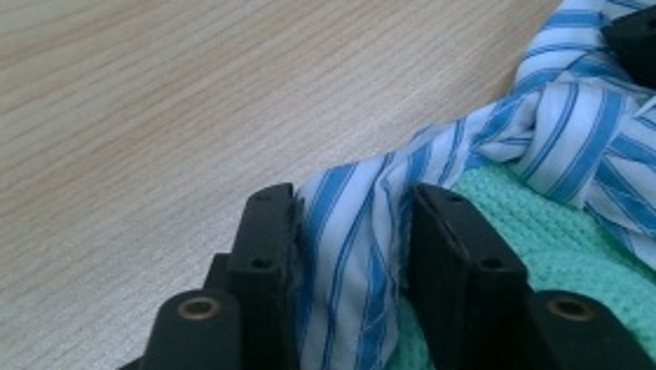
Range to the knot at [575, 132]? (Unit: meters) About 0.105 m.
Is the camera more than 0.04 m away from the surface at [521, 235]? Yes.
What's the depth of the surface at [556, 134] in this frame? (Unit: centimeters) Somewhere near 10.6 cm.
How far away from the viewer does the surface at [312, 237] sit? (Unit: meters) Depth: 0.087 m.
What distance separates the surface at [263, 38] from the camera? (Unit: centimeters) About 13.0 cm from the camera.
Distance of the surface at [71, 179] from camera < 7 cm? No.
